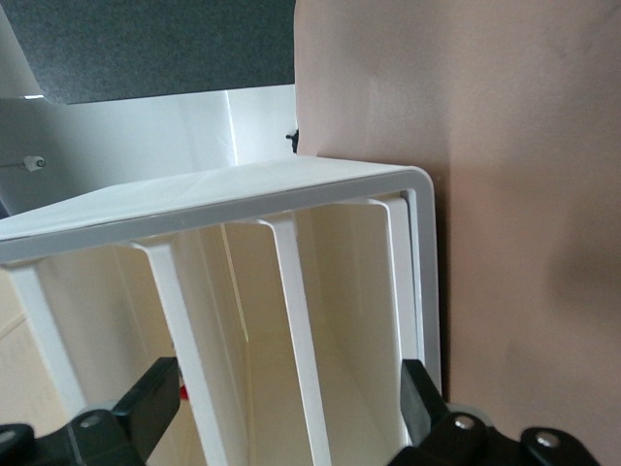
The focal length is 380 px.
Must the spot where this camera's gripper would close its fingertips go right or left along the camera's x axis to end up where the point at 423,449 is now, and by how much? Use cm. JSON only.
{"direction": "right", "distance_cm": 3.6}

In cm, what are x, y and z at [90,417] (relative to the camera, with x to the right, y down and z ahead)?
(-6.4, 5.2, 10.7)

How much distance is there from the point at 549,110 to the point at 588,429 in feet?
0.40

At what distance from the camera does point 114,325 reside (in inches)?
10.07

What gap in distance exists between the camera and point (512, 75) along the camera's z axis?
0.503 feet

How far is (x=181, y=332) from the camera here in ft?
0.68

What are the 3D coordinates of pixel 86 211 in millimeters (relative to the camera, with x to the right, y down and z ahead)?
(-146, -17, 240)

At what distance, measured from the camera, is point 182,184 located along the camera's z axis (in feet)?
1.10

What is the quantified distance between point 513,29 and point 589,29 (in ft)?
0.12

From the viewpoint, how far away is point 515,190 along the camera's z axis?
162 millimetres

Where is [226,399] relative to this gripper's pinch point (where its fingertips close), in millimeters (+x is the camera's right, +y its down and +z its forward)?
(-52, 53, 102)

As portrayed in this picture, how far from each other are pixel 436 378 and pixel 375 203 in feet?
0.40

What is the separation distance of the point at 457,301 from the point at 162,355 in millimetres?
238

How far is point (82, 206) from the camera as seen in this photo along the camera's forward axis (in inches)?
10.83

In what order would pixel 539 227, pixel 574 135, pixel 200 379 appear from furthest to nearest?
pixel 200 379, pixel 539 227, pixel 574 135

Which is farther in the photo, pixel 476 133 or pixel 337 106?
pixel 337 106

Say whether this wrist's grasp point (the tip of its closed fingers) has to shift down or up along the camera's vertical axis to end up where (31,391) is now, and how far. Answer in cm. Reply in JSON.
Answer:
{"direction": "down", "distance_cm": 4.5}

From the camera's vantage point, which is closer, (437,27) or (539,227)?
(539,227)

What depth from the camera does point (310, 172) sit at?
271 mm

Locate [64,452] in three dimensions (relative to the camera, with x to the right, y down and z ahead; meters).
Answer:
(-0.065, 0.056, 0.097)

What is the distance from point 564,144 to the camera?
134 mm

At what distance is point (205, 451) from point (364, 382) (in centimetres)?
21.7

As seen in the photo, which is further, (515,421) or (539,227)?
(515,421)

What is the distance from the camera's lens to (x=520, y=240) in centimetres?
16.4

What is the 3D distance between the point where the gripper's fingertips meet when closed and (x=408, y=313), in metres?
0.10

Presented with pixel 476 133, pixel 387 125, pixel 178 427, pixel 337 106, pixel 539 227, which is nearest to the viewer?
pixel 539 227

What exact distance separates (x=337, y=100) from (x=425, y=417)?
1.152 feet
